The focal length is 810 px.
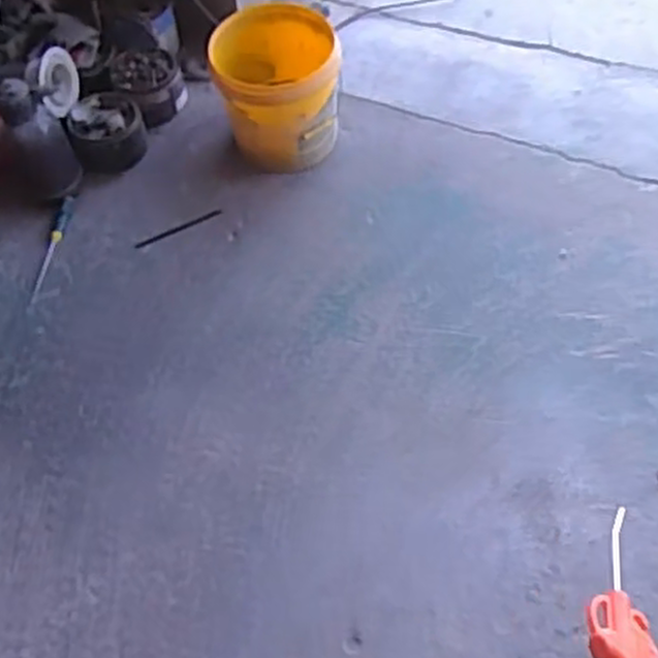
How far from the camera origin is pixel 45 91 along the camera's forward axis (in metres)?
1.646

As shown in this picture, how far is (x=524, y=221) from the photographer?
5.293 feet

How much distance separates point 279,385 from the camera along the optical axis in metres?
1.453

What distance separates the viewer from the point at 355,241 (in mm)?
1613

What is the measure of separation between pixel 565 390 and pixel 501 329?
0.158 m

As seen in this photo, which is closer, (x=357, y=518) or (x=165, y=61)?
(x=357, y=518)

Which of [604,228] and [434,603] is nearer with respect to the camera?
[434,603]

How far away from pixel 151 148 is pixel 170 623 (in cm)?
99.4

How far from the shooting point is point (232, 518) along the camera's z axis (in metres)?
1.361

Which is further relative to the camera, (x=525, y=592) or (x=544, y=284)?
(x=544, y=284)

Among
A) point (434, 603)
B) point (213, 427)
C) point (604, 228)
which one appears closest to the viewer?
point (434, 603)

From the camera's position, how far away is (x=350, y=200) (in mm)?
1676

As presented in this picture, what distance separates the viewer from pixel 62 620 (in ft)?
4.221

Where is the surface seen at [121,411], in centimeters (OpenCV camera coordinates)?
(-36.4, 13.8, 144.5)

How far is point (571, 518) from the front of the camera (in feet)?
4.264

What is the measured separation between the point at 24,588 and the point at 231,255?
67.9 cm

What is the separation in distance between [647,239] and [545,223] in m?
0.197

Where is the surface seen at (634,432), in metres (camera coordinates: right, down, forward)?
(0.514, 0.167, 1.372)

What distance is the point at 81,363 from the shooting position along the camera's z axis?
1.508 metres

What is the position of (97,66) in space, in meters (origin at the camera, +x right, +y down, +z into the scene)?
(-0.532, -0.608, 1.814)

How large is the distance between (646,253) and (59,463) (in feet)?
3.760

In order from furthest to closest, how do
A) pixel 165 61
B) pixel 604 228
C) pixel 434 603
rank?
pixel 165 61
pixel 604 228
pixel 434 603

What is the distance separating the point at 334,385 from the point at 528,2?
4.094 feet
